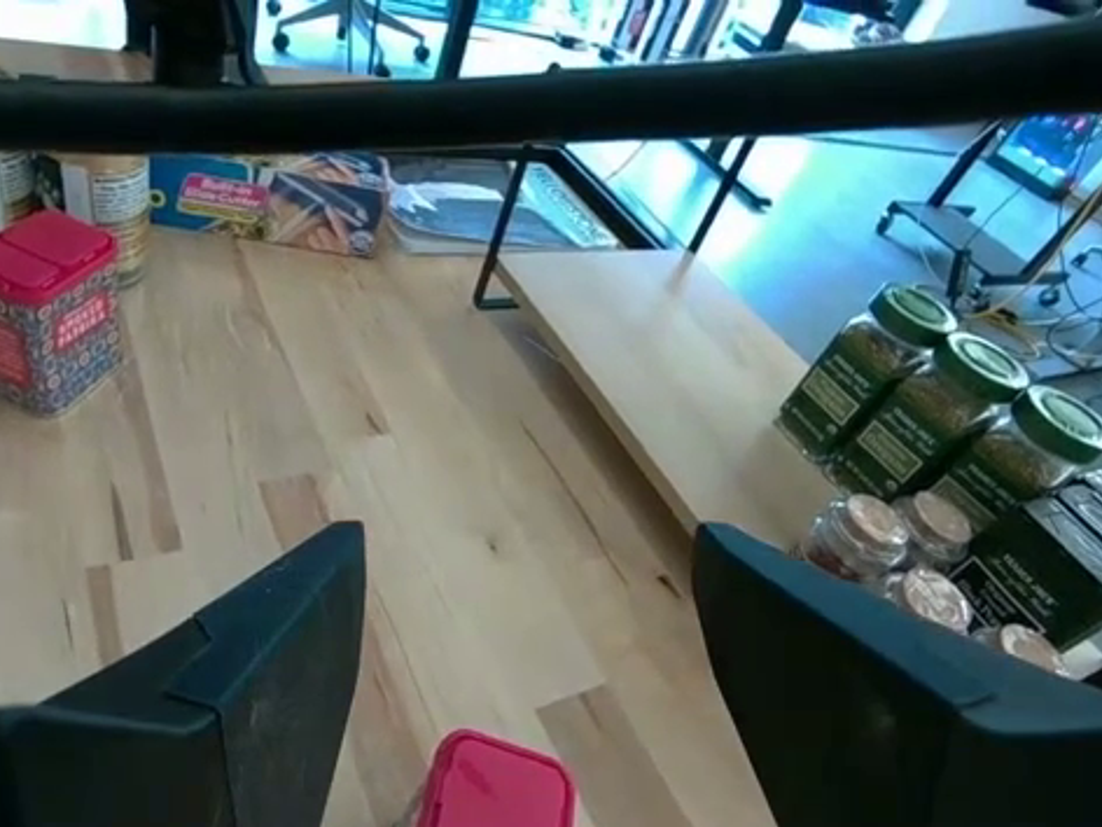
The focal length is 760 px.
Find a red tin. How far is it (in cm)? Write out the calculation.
Pixel: (493, 790)
Opposite edges: (421, 784), (575, 784)
Span in pixels = 575 - 421 = 154 px
True span ≈ 5.0 cm
Distance = focal length * true span / span in pixels = 760 * 5.0 / 154 = 24.7 cm
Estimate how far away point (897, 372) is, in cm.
42.0
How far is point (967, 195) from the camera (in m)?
3.528
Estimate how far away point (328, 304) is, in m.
0.526
